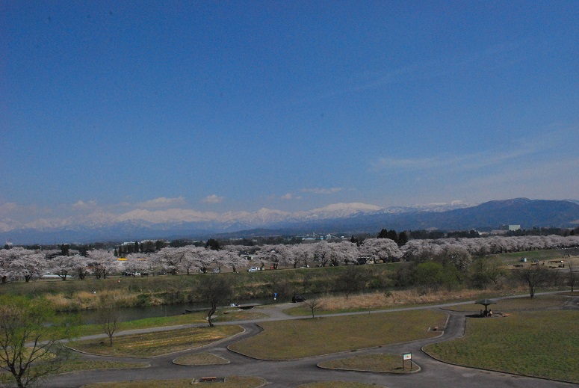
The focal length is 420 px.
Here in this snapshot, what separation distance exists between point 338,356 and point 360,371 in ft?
14.2

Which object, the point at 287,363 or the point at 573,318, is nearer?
the point at 287,363

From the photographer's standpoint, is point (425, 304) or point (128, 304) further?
point (128, 304)

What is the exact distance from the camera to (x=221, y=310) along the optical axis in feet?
196

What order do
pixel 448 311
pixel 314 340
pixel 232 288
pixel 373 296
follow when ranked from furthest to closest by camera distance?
pixel 232 288, pixel 373 296, pixel 448 311, pixel 314 340

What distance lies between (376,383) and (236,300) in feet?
179

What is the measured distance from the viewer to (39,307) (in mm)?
24047

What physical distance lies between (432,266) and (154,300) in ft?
161

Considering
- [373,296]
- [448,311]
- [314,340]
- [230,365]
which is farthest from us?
[373,296]

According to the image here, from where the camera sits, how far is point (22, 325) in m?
23.9

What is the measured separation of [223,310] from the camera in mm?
59625

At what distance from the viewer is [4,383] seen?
25141mm

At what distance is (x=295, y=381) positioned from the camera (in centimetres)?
2564

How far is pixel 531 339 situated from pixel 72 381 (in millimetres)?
33586

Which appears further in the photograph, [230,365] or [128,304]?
[128,304]

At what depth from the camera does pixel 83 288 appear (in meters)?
74.0

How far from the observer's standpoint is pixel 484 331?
122 feet

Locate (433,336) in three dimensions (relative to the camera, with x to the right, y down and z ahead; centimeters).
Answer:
(1253, 1234, 3634)

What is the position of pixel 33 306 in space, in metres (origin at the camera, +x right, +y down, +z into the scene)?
(-14.60, 6.45, 23.89)

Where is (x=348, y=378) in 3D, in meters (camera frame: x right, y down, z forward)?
(3.64, 11.37, 25.77)

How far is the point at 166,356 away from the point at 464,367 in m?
21.8

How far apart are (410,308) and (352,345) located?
21.4m

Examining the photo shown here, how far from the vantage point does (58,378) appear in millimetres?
27234
